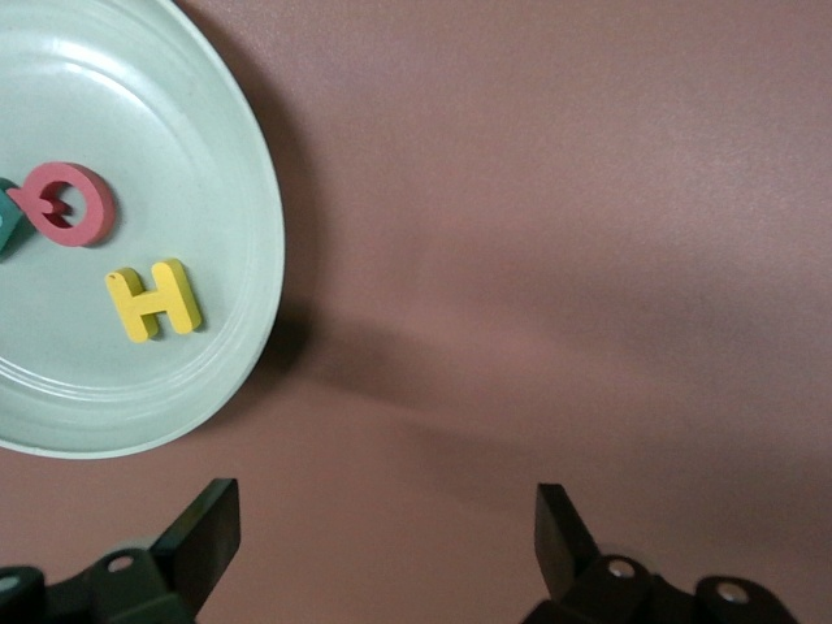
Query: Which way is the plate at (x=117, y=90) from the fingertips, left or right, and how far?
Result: Left: 105 millimetres.
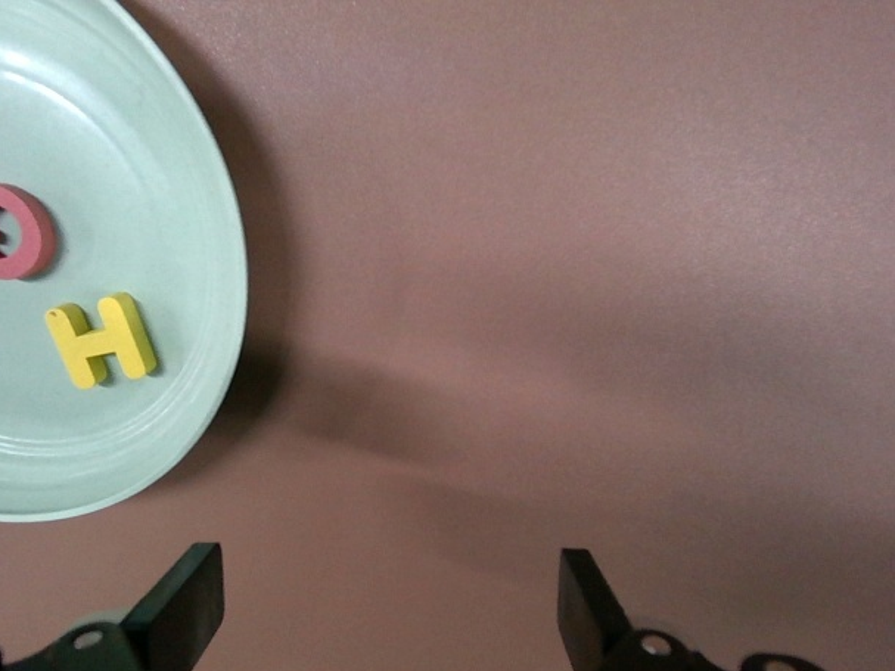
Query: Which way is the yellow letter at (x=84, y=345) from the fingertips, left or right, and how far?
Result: Left: 114 millimetres.
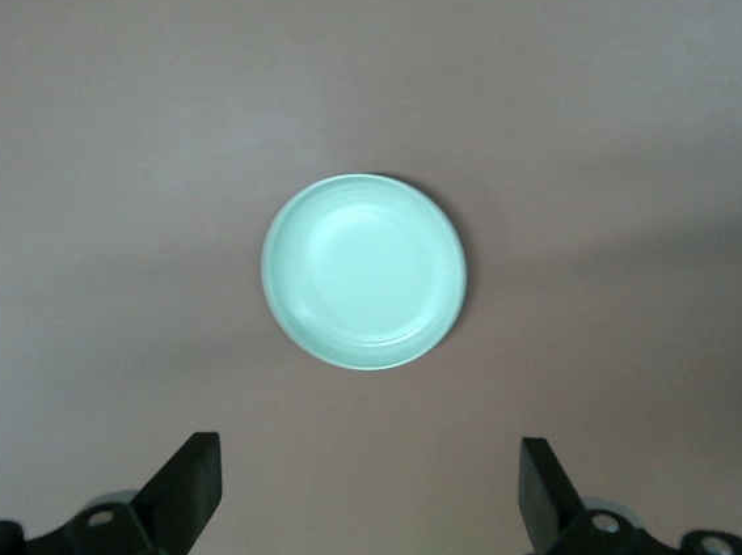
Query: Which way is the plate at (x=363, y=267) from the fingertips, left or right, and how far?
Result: Left: 31 millimetres.
